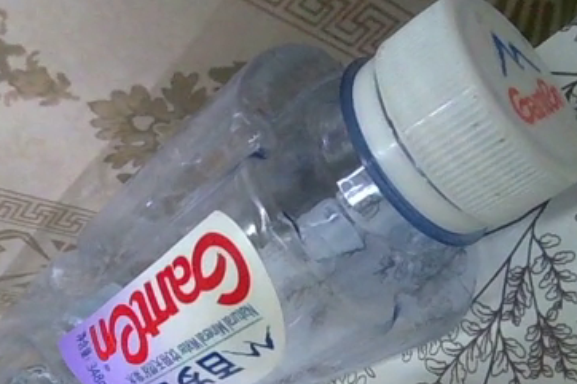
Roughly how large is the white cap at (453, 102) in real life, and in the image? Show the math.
Actual size: about 3.0 cm
Endpoints: (403, 27), (525, 210)
Size in pixels = sqrt((525 - 403)^2 + (210 - 27)^2) = 220 px
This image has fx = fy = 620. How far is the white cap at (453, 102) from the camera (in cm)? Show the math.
Depth = focal length * actual size / size in pixels = 620 * 3.0 / 220 = 8.5 cm
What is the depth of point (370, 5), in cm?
11.6
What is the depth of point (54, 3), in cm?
10.7
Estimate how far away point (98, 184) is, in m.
0.152
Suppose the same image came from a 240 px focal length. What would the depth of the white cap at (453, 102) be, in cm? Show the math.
Depth = focal length * actual size / size in pixels = 240 * 3.0 / 220 = 3.3 cm
